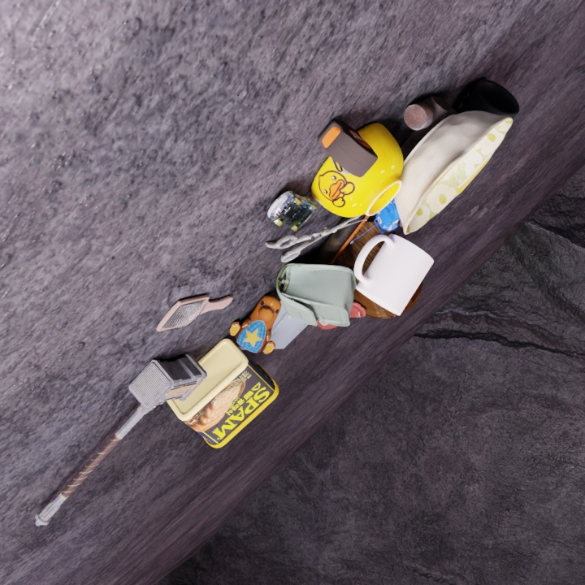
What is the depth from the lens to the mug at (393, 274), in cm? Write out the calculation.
Edges: (409, 240), (371, 301)
Actual span parallel to the image plane ≈ 10.0 cm
Span in the image = √((409 − 371)² + (301 − 240)²) = 72 px
Focal length ≈ 750 px
Depth = focal length × actual span / span in the image = 750 × 10.0 / 72 = 104.2 cm
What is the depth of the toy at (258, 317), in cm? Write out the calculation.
Edges: (266, 294), (265, 354)
Actual span parallel to the image plane ≈ 8.8 cm
Span in the image = √((266 − 265)² + (354 − 294)²) = 60 px
Depth = focal length × actual span / span in the image = 750 × 8.8 / 60 = 110.0 cm
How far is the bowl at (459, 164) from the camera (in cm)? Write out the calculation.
Edges: (508, 115), (403, 232)
Actual span parallel to the image plane ≈ 19.6 cm
Span in the image = √((508 − 403)² + (232 − 115)²) = 157 px
Depth = focal length × actual span / span in the image = 750 × 19.6 / 157 = 93.6 cm
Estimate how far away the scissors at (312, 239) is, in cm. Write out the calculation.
Edges: (266, 247), (364, 216)
Actual span parallel to the image plane ≈ 13.2 cm
Span in the image = √((364 − 266)² + (247 − 216)²) = 103 px
Depth = focal length × actual span / span in the image = 750 × 13.2 / 103 = 96.1 cm
